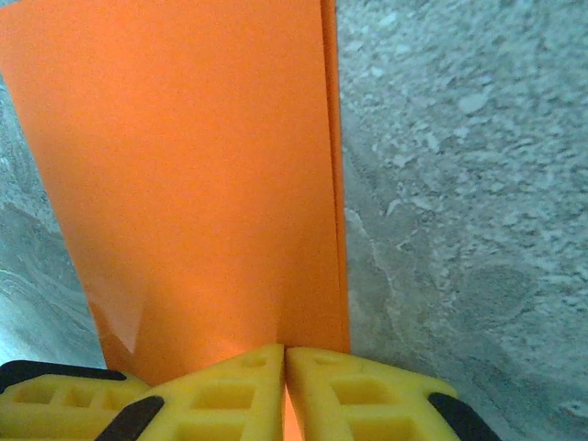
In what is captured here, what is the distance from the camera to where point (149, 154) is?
0.282 ft

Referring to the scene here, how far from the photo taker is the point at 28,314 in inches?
6.26

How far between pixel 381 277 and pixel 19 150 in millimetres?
117

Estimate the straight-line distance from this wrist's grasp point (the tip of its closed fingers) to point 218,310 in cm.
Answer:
2.5

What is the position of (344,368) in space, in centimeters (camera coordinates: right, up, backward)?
(1.0, -3.0, -7.3)

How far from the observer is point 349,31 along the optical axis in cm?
5.7

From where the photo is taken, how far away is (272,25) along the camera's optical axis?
61 millimetres

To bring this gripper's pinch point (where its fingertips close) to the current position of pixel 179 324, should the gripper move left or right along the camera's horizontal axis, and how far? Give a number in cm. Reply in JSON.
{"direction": "left", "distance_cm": 3.5}

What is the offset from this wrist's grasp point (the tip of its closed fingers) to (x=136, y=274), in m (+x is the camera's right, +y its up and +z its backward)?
(-0.049, 0.019, -0.014)

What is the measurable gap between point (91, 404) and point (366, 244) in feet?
0.348

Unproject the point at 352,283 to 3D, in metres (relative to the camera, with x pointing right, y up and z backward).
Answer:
(0.012, -0.013, -0.074)

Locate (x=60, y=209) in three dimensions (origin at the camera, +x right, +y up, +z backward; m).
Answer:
(-0.075, 0.004, -0.113)

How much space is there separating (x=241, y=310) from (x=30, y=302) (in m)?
0.118

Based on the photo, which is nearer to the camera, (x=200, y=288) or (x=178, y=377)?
(x=200, y=288)

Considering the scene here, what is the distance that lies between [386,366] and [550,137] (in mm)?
51

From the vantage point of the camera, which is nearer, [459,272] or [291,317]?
[459,272]

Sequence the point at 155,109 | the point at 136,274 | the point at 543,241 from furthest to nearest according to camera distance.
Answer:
the point at 136,274
the point at 155,109
the point at 543,241

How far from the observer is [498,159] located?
5.4cm

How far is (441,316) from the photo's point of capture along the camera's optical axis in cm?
6.8

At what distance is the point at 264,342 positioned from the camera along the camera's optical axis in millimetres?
93

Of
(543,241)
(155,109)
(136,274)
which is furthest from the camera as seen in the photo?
(136,274)

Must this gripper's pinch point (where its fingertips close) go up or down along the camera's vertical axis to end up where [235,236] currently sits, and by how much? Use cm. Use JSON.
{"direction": "up", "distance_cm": 3.2}

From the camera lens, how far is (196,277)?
95 millimetres

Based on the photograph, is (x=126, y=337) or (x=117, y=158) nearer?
(x=117, y=158)

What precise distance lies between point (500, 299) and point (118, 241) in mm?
98

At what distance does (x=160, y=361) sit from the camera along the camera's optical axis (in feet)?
0.391
